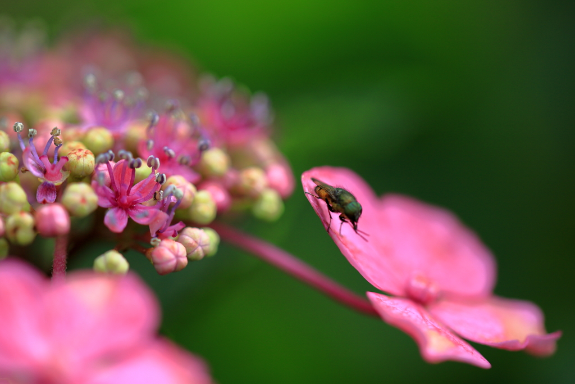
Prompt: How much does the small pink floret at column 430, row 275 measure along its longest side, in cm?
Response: 3.3 centimeters

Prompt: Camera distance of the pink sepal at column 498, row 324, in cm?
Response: 8.7 centimeters

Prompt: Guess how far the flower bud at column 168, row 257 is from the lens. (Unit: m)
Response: 0.076 meters

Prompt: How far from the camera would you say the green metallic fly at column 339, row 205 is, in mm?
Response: 80 millimeters

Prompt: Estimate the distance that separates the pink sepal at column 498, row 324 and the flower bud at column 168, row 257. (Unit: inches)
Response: 1.4 inches

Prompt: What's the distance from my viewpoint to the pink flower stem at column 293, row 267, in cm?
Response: 8.7 centimeters

